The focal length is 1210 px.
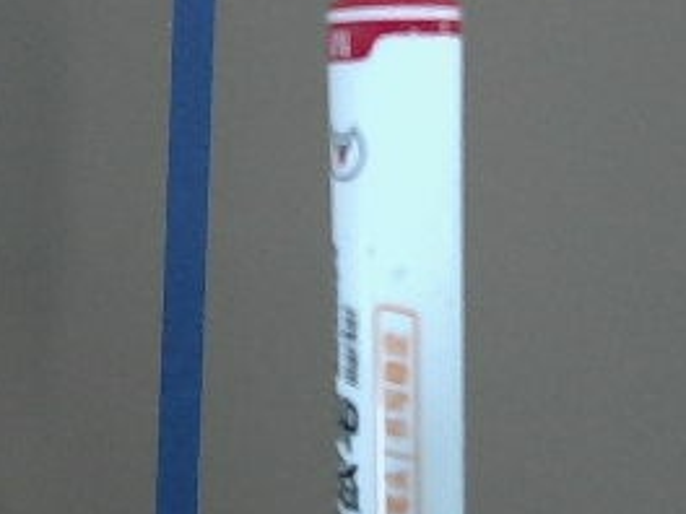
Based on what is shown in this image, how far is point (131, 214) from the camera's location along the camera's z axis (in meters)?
0.29

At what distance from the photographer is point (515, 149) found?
0.950 ft

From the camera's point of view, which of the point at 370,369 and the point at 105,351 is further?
the point at 105,351

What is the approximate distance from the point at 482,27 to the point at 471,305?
0.07m

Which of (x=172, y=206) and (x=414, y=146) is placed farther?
(x=172, y=206)

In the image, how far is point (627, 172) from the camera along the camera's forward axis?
291mm

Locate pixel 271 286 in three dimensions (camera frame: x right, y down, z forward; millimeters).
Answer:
(-17, 7, 289)

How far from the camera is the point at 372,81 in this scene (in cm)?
12.1

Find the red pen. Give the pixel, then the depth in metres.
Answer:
[398,395], 0.126 metres

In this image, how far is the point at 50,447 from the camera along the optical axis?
0.29 meters

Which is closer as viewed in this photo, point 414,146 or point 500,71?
point 414,146

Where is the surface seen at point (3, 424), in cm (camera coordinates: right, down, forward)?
(-8.1, 4.0, 28.9)

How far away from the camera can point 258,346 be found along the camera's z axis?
0.29 meters

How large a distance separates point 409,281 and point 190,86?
0.573 feet

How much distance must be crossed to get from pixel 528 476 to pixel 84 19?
0.15 meters

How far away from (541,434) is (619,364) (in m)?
0.03

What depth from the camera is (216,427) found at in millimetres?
291

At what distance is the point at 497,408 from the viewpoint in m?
0.29
